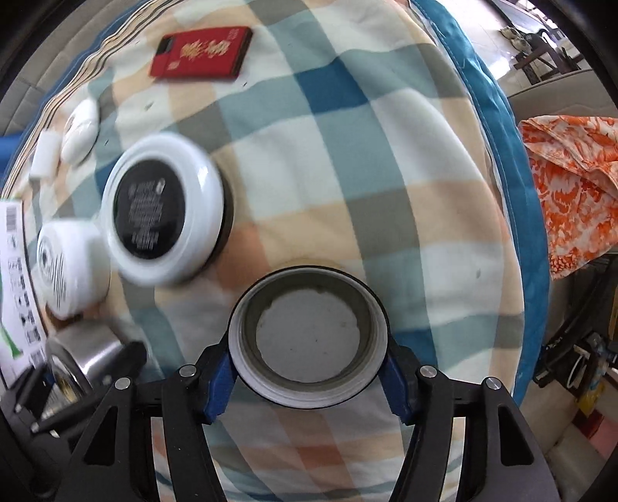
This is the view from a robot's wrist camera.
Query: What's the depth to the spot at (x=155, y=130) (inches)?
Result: 4.0 inches
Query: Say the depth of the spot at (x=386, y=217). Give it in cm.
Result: 10.1 centimeters
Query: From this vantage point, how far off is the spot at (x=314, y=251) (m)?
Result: 0.108 meters
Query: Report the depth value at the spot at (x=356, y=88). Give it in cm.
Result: 8.8 centimeters
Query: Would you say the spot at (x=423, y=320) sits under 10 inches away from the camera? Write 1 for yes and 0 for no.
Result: 1
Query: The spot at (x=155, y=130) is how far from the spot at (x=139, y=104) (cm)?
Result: 3.2 centimeters
